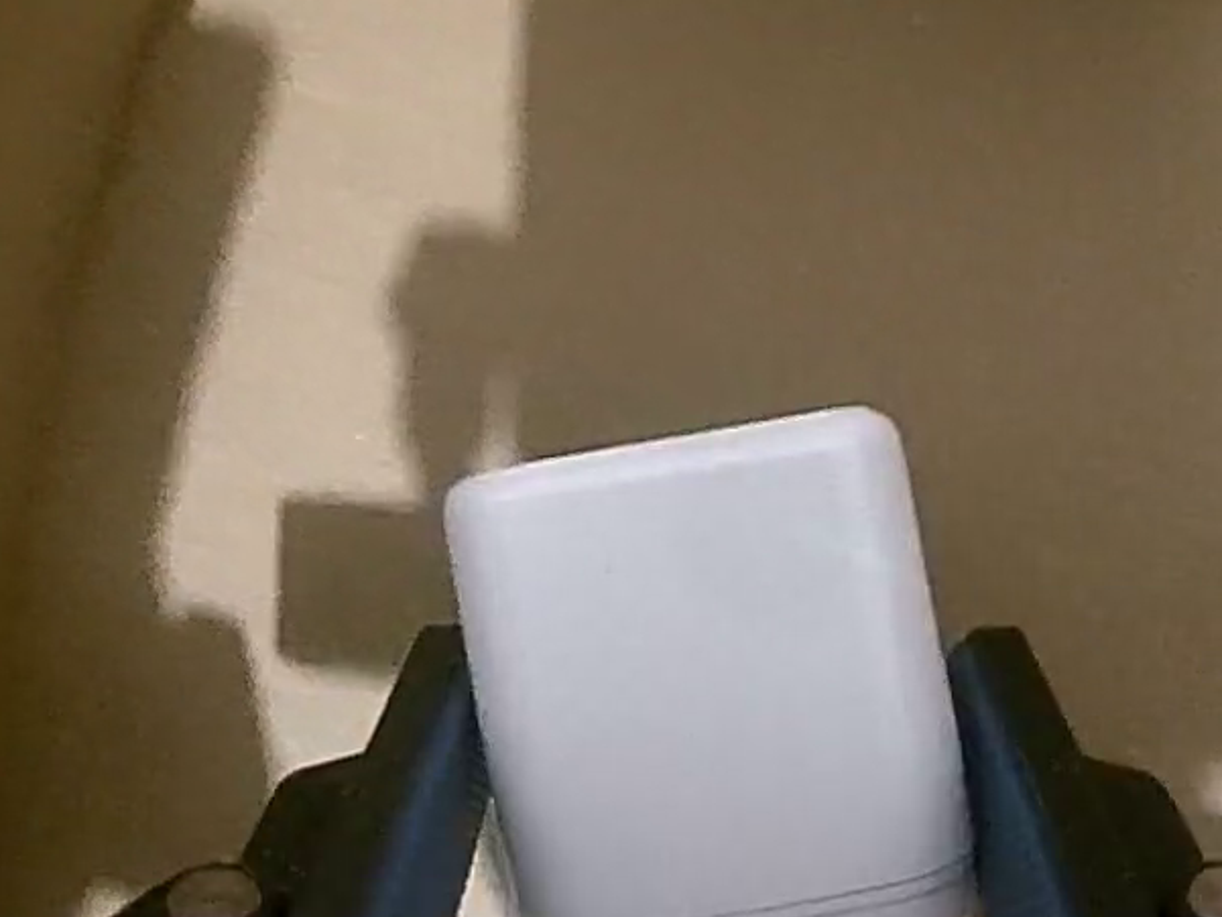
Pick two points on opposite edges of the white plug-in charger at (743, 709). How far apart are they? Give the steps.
Real span ~ 4.1 cm
Opposite edges: (489, 754), (944, 674)
Span in the image = sqrt((944 - 489)**2 + (754 - 674)**2) = 462 px
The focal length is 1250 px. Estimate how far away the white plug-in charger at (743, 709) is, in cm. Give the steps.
Distance = focal length * real span / span in the image = 1250 * 4.1 / 462 = 11.1 cm
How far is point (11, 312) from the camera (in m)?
0.14
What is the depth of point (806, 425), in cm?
10.9
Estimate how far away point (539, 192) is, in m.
0.15
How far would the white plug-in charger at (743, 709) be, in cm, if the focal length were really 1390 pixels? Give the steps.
Distance = focal length * real span / span in the image = 1390 * 4.1 / 462 = 12.3 cm
